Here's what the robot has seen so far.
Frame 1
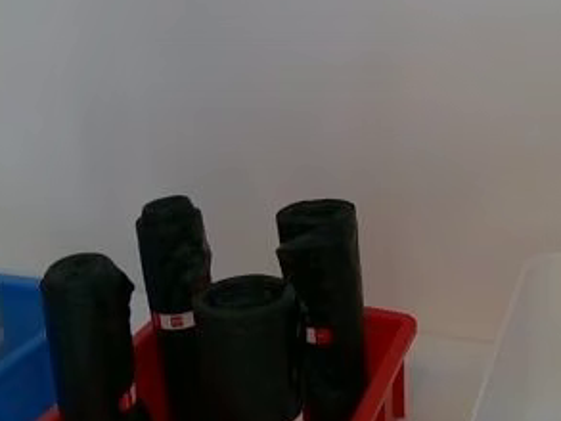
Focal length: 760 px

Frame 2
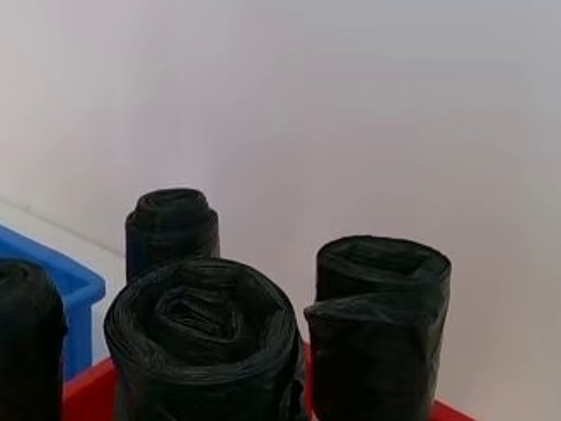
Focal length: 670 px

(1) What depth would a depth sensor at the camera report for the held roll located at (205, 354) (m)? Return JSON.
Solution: {"result_m": 0.139}
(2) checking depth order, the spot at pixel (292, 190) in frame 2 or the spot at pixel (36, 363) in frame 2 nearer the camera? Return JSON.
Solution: {"result": "spot at pixel (36, 363) in frame 2"}
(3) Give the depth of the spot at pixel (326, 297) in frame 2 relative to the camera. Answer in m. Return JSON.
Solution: {"result_m": 0.248}
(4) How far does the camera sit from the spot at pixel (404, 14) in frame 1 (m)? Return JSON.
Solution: {"result_m": 0.525}
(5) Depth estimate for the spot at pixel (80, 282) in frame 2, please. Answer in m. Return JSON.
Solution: {"result_m": 0.394}
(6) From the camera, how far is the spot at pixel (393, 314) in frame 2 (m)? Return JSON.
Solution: {"result_m": 0.233}
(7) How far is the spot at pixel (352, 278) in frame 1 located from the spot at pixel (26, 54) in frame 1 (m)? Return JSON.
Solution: {"result_m": 0.383}
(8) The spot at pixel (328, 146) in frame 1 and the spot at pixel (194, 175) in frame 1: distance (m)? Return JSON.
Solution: {"result_m": 0.126}
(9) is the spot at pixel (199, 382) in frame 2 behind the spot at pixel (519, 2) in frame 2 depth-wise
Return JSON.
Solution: {"result": false}
